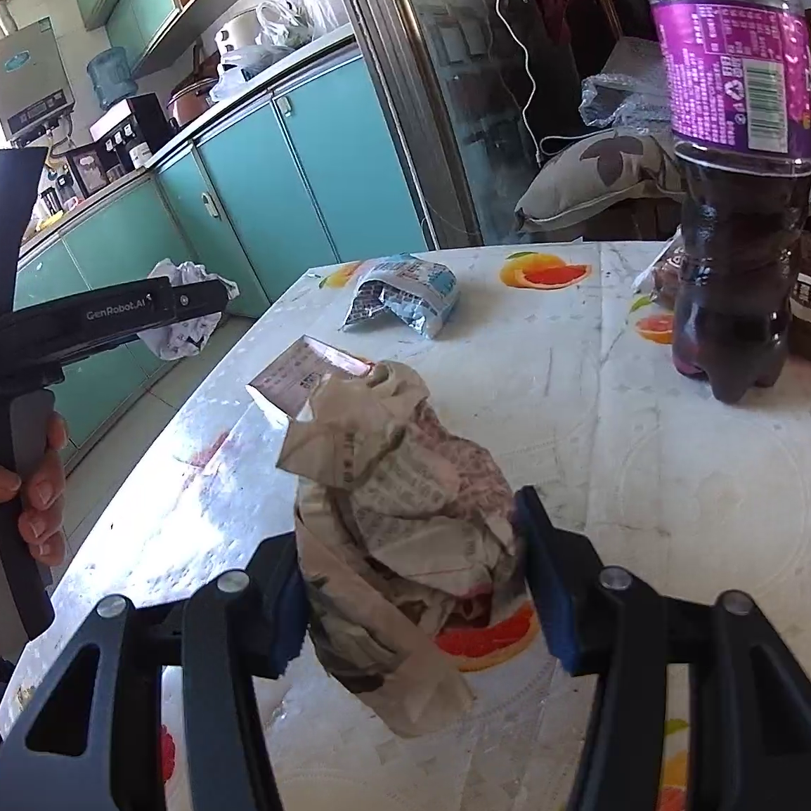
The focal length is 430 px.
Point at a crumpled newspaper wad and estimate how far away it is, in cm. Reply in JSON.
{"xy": [407, 502], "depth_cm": 9.1}
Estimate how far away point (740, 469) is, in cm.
14.7
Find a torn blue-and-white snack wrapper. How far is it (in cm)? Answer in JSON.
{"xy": [407, 292], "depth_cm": 28.8}
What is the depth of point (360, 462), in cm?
9.2
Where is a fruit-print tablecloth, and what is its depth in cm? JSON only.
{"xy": [710, 474], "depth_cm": 15.1}
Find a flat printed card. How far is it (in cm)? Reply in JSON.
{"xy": [302, 376], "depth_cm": 25.2}
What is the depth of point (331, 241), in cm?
101.0
